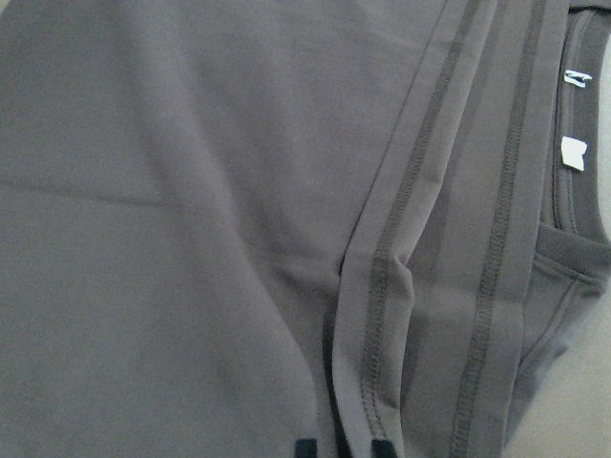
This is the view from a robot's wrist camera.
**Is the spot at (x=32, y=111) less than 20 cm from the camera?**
Nope

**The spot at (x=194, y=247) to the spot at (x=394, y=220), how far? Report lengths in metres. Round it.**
~0.10 m

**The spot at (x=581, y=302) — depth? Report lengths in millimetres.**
~212 mm

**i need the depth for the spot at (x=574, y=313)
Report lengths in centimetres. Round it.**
~21 cm

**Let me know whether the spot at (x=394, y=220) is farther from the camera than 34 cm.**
Nope

